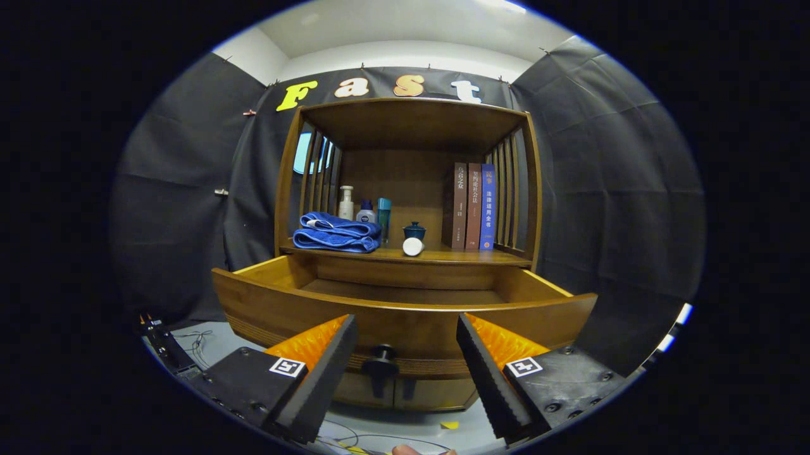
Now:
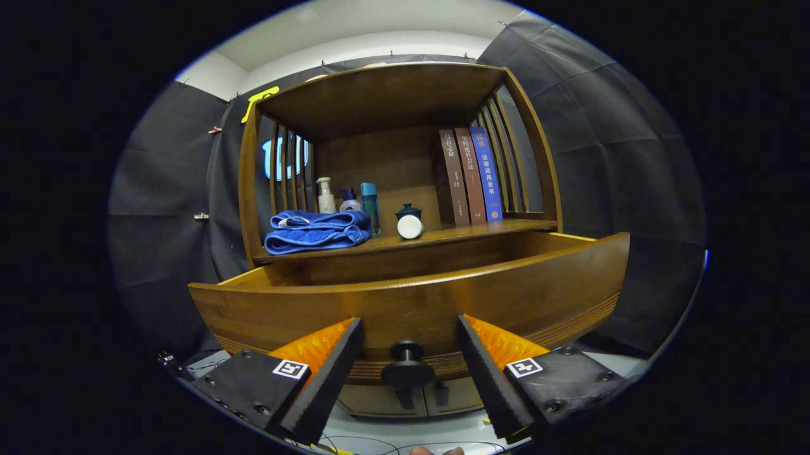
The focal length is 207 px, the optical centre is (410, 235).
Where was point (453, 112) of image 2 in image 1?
[473, 143]
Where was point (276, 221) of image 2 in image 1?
[305, 220]
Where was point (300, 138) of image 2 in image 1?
[332, 144]
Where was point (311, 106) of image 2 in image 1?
[349, 121]
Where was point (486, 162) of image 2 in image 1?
[490, 198]
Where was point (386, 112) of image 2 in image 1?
[413, 136]
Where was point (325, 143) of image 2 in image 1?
[353, 152]
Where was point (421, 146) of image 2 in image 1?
[437, 172]
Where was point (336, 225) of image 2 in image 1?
[355, 234]
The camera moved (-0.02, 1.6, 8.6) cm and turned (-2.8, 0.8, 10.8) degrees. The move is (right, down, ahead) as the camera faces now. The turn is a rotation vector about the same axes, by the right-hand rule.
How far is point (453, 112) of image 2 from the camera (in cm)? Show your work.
Match in image 1: (473, 143)
Lens distortion: too large to triangulate
Estimated depth ~ 50.6 cm
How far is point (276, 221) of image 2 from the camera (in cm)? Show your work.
Match in image 1: (305, 220)
Lens distortion: too large to triangulate
Estimated depth ~ 32.1 cm
